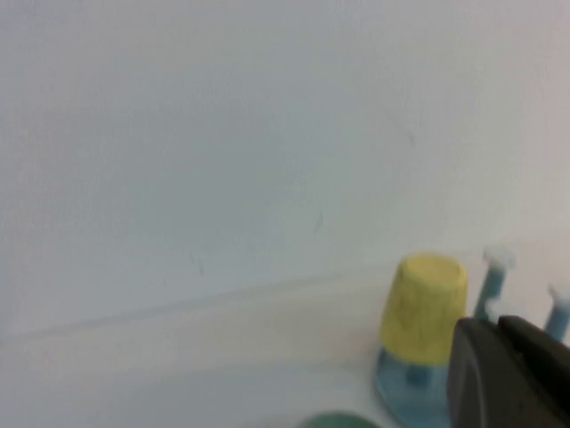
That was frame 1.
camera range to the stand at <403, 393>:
0.526 m
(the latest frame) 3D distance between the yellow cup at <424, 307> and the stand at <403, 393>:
0.115 m
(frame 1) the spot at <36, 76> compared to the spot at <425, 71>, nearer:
The spot at <36, 76>
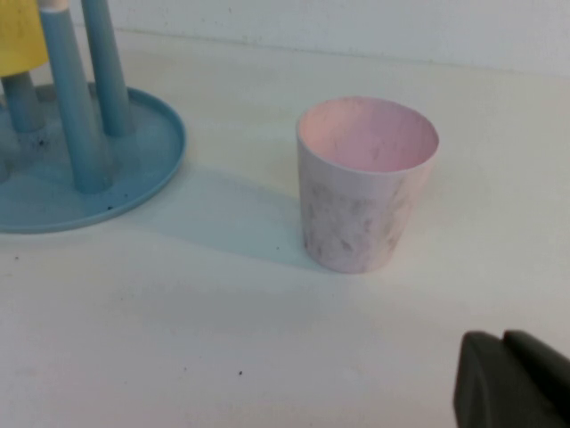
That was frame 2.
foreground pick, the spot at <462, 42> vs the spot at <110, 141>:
The spot at <110, 141>
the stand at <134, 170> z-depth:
0.415 m
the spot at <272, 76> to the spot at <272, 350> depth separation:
0.243 m
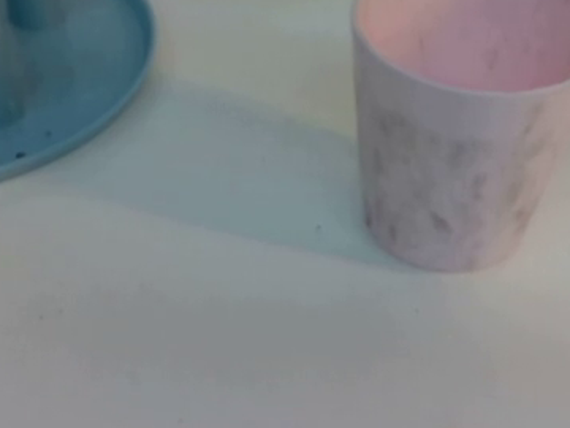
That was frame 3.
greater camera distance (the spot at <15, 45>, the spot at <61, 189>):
The spot at <15, 45>
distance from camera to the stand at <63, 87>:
0.418 m
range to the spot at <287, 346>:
0.315 m
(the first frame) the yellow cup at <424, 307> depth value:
0.461 m
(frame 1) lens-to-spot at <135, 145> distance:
0.523 m
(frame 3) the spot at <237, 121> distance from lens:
0.404 m
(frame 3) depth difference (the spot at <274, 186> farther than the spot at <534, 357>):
0.062 m
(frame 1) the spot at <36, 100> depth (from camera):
0.475 m
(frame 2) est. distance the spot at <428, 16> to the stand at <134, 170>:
0.327 m
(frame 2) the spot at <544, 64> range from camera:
0.542 m
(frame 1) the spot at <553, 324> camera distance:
0.454 m
